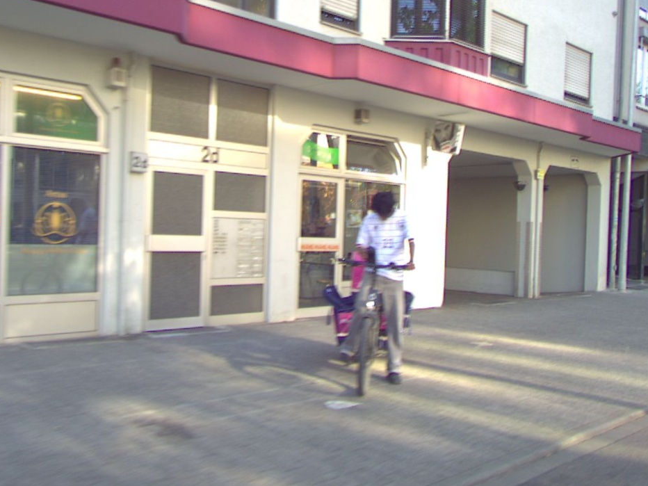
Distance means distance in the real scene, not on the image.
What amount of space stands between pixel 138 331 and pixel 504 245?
14167 millimetres

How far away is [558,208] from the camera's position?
19.3m

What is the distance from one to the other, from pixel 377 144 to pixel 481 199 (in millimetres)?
7631

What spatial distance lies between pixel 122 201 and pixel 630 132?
12.8m

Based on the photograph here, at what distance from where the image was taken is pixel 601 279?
18.4 metres

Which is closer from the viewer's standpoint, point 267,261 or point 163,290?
point 163,290

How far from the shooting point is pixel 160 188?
8.65 metres

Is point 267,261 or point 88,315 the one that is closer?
point 88,315

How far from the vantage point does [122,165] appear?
8209 millimetres

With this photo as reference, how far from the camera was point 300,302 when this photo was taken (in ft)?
34.7

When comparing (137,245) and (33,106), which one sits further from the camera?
(137,245)

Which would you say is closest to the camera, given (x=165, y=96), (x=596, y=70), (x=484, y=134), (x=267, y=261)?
(x=165, y=96)

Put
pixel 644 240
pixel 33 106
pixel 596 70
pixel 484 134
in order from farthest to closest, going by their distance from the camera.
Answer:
pixel 644 240 → pixel 596 70 → pixel 484 134 → pixel 33 106

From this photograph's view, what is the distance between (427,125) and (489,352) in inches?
212

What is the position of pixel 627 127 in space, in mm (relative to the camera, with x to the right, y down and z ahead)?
(6771, -2514, 16522)

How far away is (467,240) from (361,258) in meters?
14.3

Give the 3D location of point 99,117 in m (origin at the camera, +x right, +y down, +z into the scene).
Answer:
(-2.70, -1.46, 8.02)

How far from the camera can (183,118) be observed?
8.92 meters

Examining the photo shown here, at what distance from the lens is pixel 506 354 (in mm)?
8443

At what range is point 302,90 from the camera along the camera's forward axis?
34.2ft

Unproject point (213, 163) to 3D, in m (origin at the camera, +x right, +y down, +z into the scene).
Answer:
(-1.52, -1.03, 9.27)

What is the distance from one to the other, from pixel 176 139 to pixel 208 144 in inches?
23.3

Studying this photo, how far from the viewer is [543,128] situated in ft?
48.0
